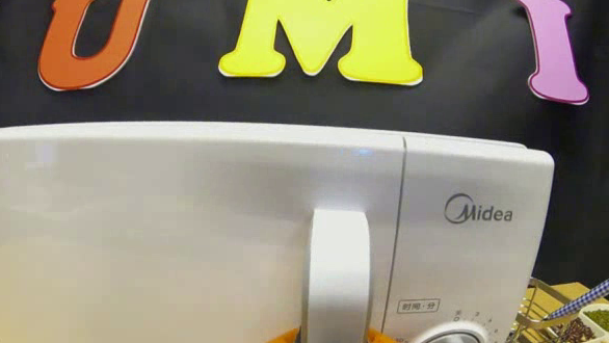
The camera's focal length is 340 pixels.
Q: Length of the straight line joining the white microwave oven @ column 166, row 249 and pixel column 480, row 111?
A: Approx. 0.560 m.
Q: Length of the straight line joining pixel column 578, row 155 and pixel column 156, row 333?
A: Approx. 0.752 m.
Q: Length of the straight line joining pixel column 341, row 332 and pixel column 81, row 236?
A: Approx. 0.125 m.
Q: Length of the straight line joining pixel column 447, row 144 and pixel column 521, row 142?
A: Approx. 0.532 m.
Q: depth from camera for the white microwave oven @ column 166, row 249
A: Approx. 0.127 m.
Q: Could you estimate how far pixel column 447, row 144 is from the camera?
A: Approx. 0.116 m.
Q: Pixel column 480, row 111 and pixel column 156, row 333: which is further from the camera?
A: Pixel column 480, row 111.
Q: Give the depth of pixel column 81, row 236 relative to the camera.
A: Approx. 0.129 m.
